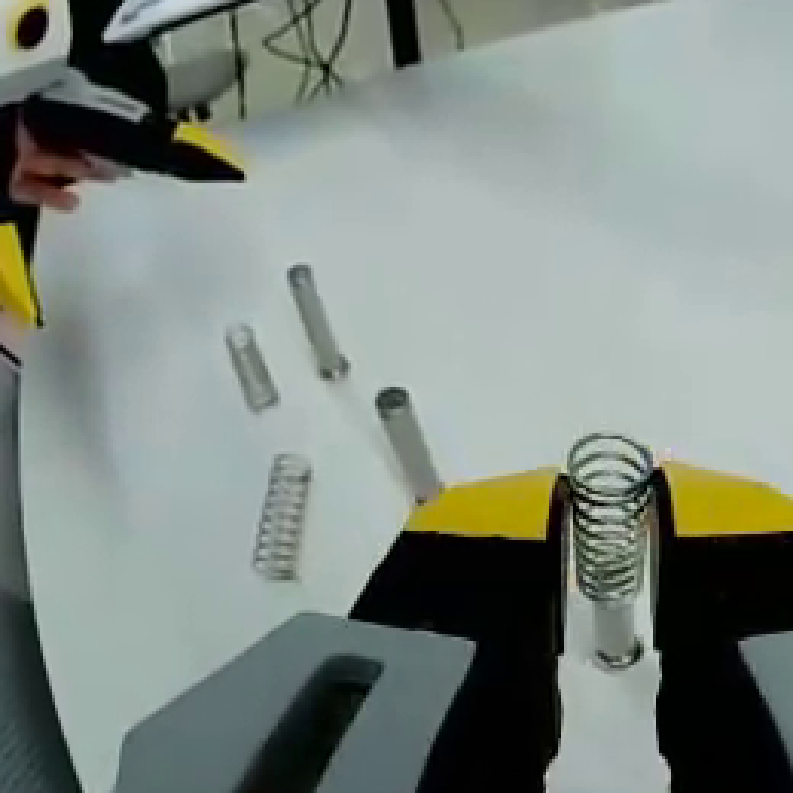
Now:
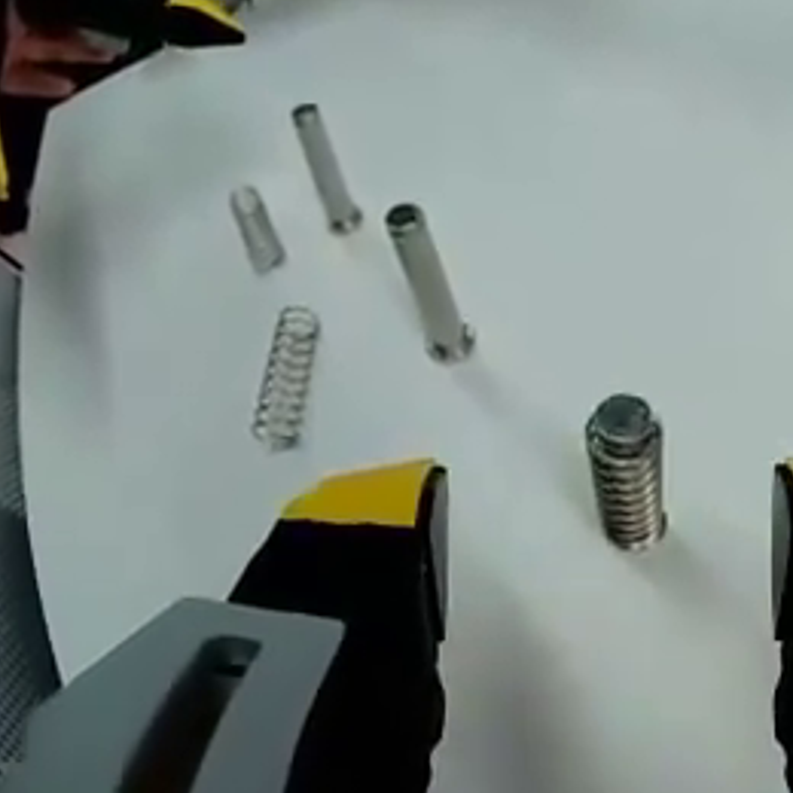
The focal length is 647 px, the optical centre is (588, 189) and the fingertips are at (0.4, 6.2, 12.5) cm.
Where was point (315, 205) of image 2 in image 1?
[306, 352]
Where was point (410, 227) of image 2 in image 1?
[398, 411]
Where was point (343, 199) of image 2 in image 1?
[332, 352]
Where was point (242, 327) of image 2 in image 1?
[239, 460]
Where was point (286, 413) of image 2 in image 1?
[282, 549]
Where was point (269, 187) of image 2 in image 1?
[262, 325]
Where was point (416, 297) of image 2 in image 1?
[402, 464]
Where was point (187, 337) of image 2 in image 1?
[188, 466]
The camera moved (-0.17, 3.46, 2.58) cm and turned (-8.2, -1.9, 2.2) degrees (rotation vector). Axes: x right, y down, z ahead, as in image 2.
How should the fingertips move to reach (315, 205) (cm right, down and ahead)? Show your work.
Match in image 1: (306, 352)
Lens distortion: too large to triangulate
Depth by eye ≈ 29.0 cm
Right of the camera ≈ -13.0 cm
Down from the camera ≈ 0.8 cm
From the fingertips = (right, down, depth) - fingertips = (-13.0, 0.8, 29.0) - (0.4, 6.2, 12.5) = (-13.4, -5.4, 16.5) cm
Between the fingers? no
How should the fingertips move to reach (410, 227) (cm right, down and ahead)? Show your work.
Match in image 1: (398, 411)
Lens distortion: too large to triangulate
Depth by eye ≈ 18.0 cm
Right of the camera ≈ -5.1 cm
Down from the camera ≈ 1.1 cm
From the fingertips = (right, down, depth) - fingertips = (-5.1, 1.1, 18.0) - (0.4, 6.2, 12.5) = (-5.5, -5.1, 5.5) cm
Between the fingers? no
